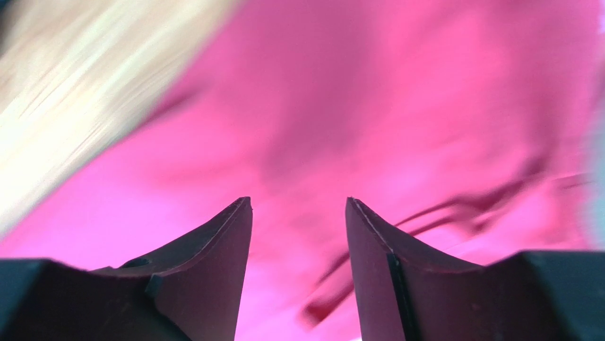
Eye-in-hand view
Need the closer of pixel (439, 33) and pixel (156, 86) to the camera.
pixel (439, 33)
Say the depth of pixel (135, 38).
roughly 6.3 inches
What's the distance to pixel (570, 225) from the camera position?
roughly 6.9 inches
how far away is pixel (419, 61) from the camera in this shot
roughly 5.9 inches
